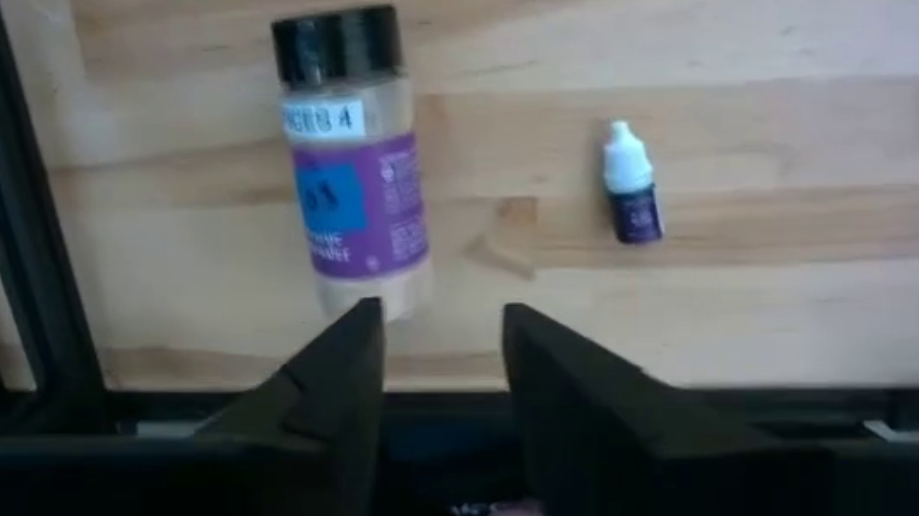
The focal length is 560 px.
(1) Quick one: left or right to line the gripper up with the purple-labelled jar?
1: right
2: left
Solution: 2: left
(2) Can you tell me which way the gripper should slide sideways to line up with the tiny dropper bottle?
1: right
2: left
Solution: 1: right
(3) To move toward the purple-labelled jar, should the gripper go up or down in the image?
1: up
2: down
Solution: 1: up
